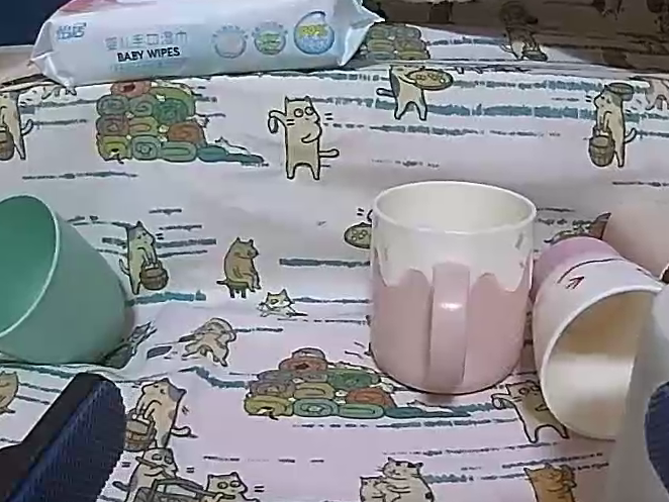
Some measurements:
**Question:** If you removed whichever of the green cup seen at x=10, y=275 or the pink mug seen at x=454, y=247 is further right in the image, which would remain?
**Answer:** the green cup

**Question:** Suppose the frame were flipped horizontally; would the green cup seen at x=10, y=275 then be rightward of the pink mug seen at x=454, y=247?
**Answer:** yes

